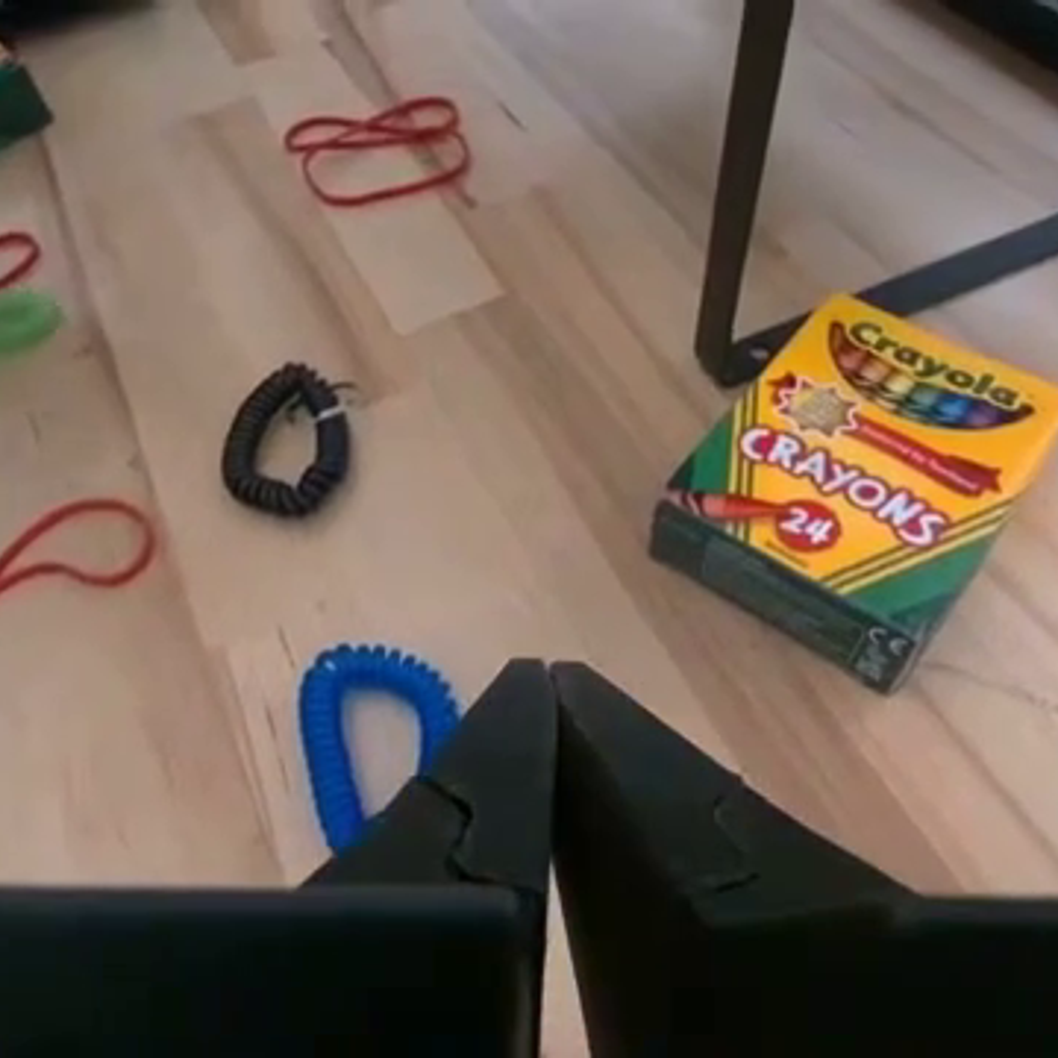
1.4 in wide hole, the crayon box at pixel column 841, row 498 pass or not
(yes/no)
no
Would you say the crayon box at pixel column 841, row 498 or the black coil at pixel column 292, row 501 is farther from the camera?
the black coil
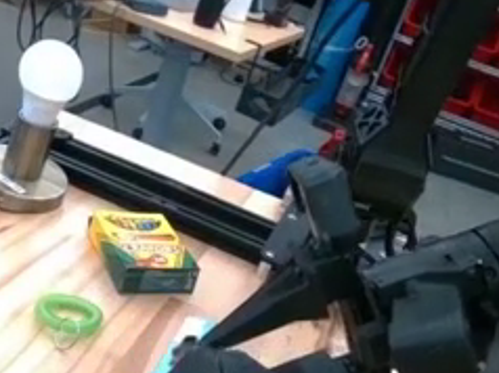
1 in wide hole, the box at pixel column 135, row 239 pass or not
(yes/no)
no
